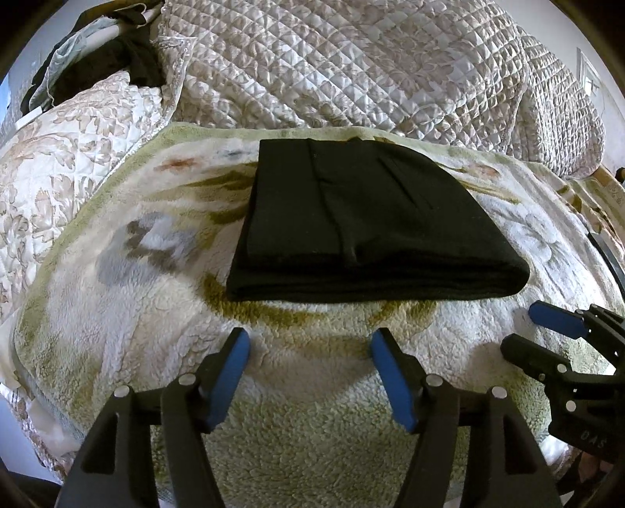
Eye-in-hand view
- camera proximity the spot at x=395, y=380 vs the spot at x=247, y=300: spot at x=395, y=380
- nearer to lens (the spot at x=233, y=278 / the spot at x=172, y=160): spot at x=233, y=278
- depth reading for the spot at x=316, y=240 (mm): 130
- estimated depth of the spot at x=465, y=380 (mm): 100
